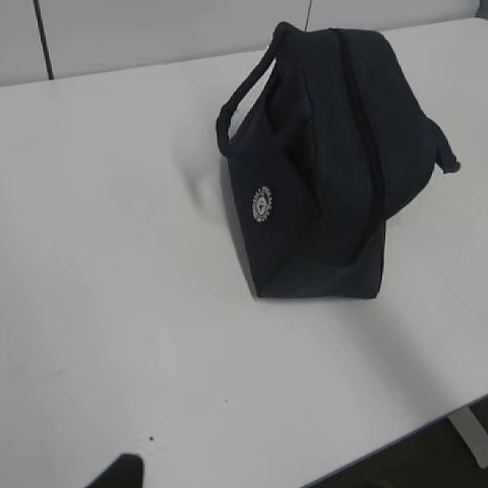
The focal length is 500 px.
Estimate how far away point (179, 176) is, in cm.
54.2
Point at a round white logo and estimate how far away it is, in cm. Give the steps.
Location: (262, 203)
Endpoints: (261, 187), (261, 222)
Size in the image = 222 - 187 = 35 px
Physical size: about 3.1 cm
Depth = focal length * physical size / size in the image = 500 * 3.1 / 35 = 44.3 cm
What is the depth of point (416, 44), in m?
0.776
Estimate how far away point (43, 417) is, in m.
0.369
